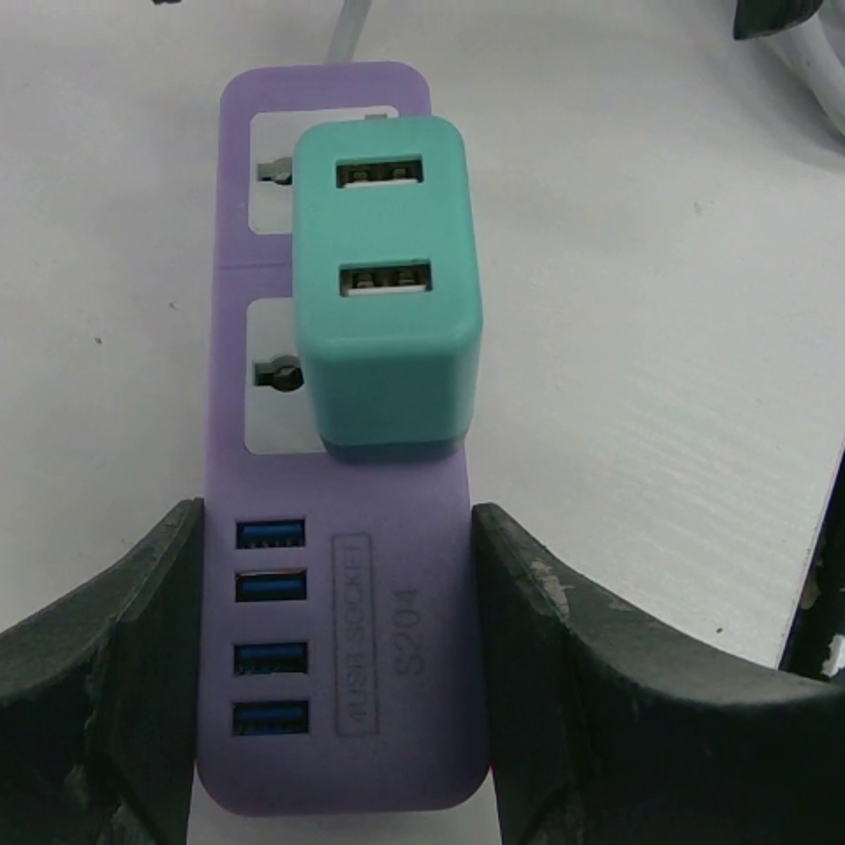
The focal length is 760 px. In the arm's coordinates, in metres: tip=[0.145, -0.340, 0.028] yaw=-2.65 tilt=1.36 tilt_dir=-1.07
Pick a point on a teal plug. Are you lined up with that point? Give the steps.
Teal plug: at (386, 238)
Going straight down, the gripper lands at: (348, 520)
Error right in the picture ≈ 0.009 m
Error up in the picture ≈ 0.018 m
Picture right, in the arm's axes = (cos(yaw), sin(yaw)) = (cos(-2.65), sin(-2.65)) = (-0.882, -0.472)
Picture up, in the arm's axes = (-sin(yaw), cos(yaw)) = (0.472, -0.882)
Move = error right · picture right + error up · picture up = 0.009 · (-0.882, -0.472) + 0.018 · (0.472, -0.882) = (0.001, -0.020) m
New position = tip + move = (0.145, -0.340) + (0.001, -0.020) = (0.146, -0.360) m
Distance to move = √(0.001² + (-0.020)²) = 0.02002 m
Lined up (within 0.02 m)? 0.02002 ≥ 0.02, so no
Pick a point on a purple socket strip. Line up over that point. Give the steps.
Purple socket strip: at (375, 749)
Going straight down, the gripper lands at: (348, 520)
Error right in the picture ≈ 0.005 m
Error up in the picture ≈ -0.042 m
Picture right, in the arm's axes = (cos(yaw), sin(yaw)) = (cos(-2.65), sin(-2.65)) = (-0.882, -0.472)
Picture up, in the arm's axes = (-sin(yaw), cos(yaw)) = (0.472, -0.882)
Move = error right · picture right + error up · picture up = 0.005 · (-0.882, -0.472) + (-0.042) · (0.472, -0.882) = (-0.024, 0.035) m
New position = tip + move = (0.145, -0.340) + (-0.024, 0.035) = (0.121, -0.305) m
Distance to move = √((-0.024)² + 0.035²) = 0.042 m
Lined up to begin with (within 0.02 m)? 0.042 ≥ 0.02, so no
